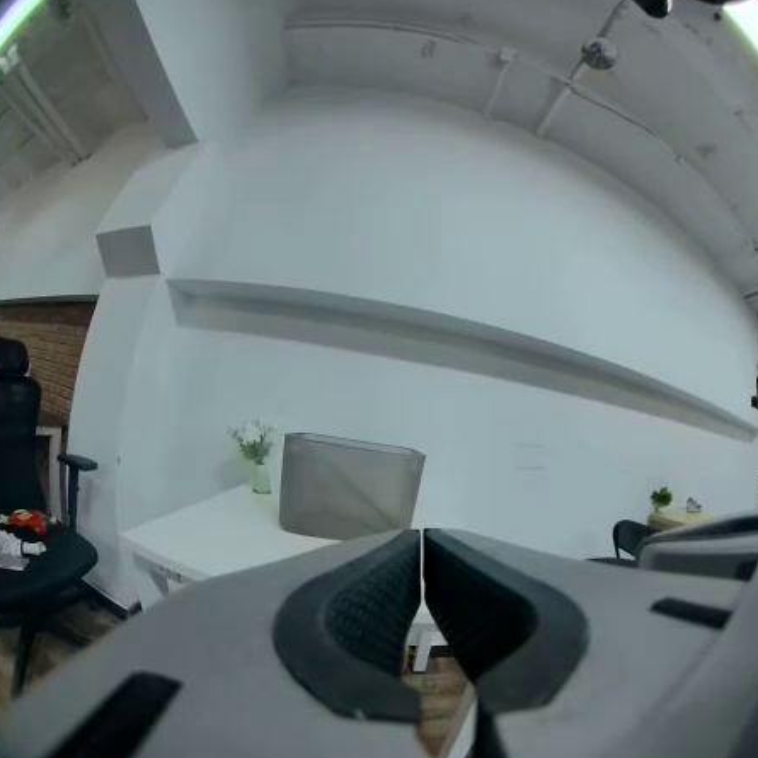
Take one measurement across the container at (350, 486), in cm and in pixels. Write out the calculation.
Physical size: about 32.9 cm
Opposite edges: (280, 480), (417, 501)
Size in pixels = sqrt((417 - 280)^2 + (501 - 480)^2) = 139 px
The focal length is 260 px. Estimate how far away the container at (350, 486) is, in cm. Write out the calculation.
Distance = focal length * physical size / size in pixels = 260 * 32.9 / 139 = 61.5 cm
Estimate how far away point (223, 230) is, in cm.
77.2
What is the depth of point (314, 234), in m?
0.834
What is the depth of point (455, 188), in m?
0.972
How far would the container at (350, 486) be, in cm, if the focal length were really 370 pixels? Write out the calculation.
Distance = focal length * physical size / size in pixels = 370 * 32.9 / 139 = 87.6 cm
